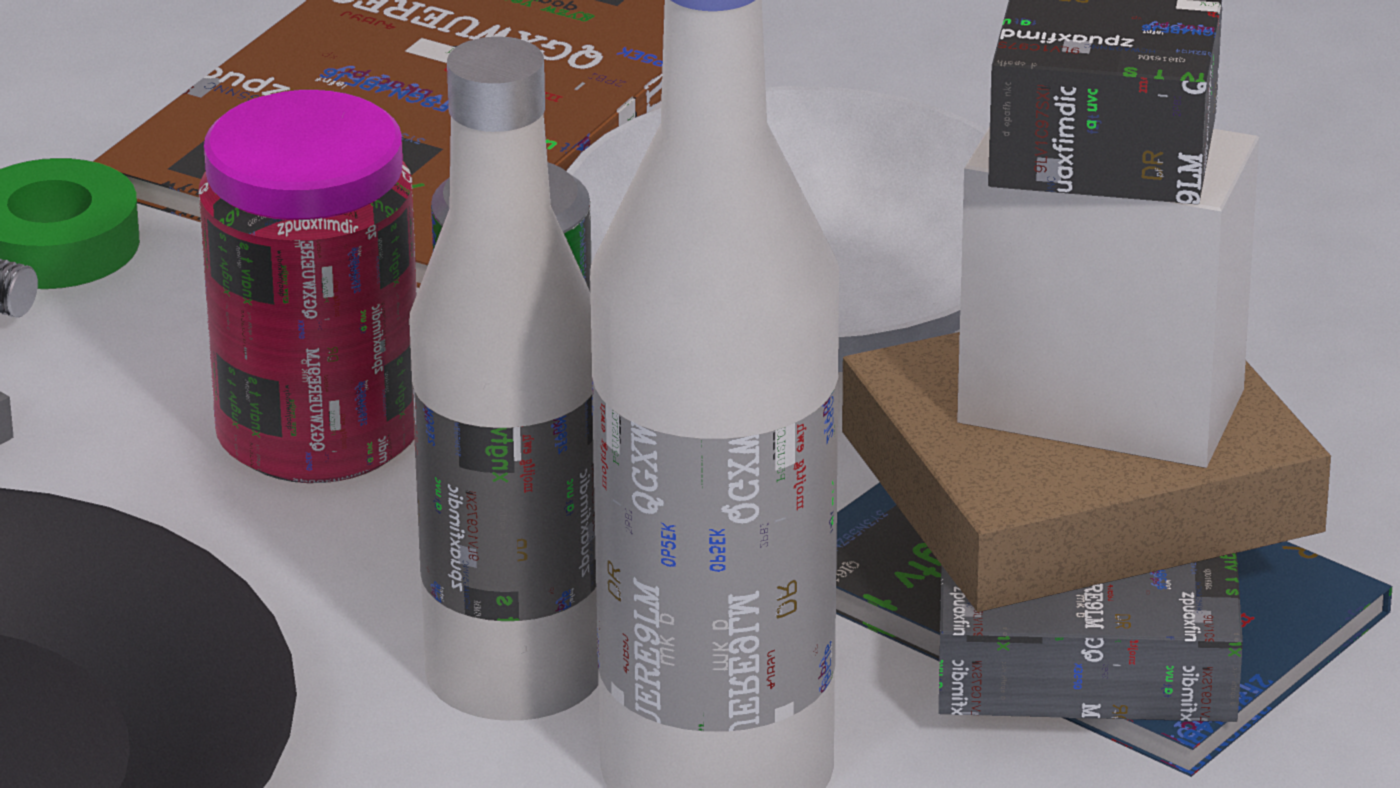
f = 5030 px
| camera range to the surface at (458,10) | 6.7 feet |
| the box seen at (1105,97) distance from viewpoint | 5.2 feet |
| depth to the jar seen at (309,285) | 5.6 feet |
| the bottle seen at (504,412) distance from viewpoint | 5.2 feet |
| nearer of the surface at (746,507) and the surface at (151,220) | The surface at (746,507) |
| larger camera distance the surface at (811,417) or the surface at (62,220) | The surface at (62,220) |
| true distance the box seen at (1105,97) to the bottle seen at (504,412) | 0.7 feet |
